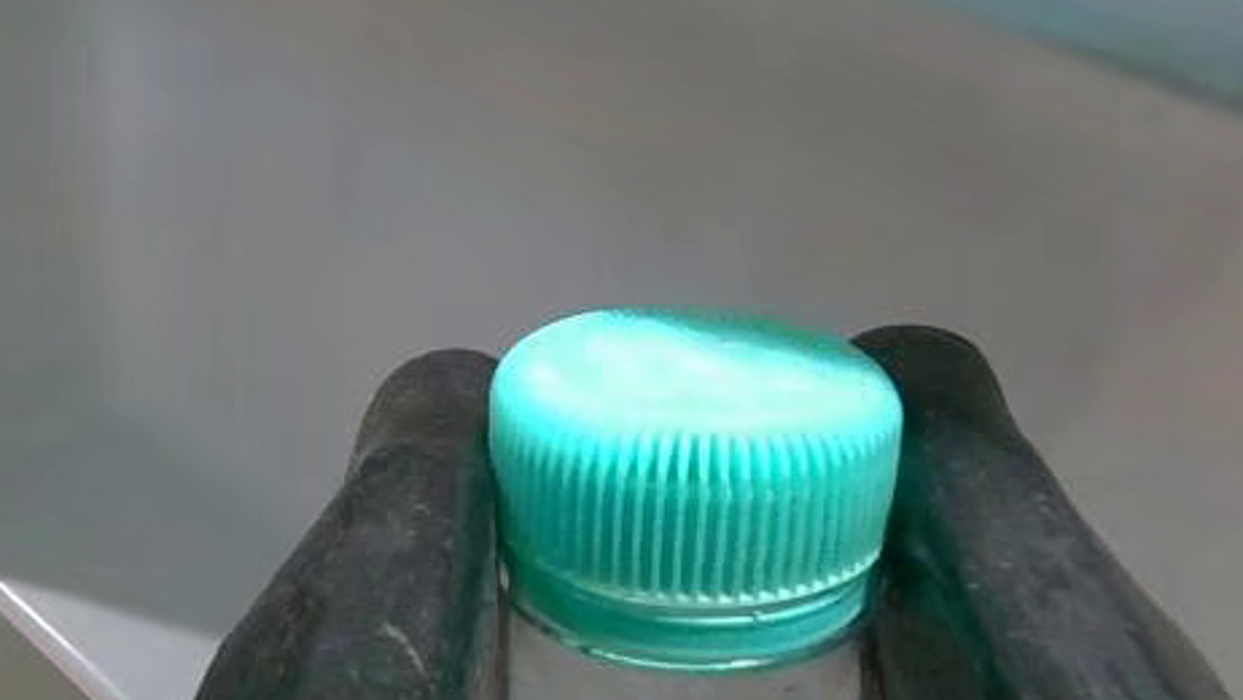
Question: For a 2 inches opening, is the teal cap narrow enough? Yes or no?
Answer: Yes.

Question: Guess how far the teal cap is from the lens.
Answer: Approx. 2.7 inches.

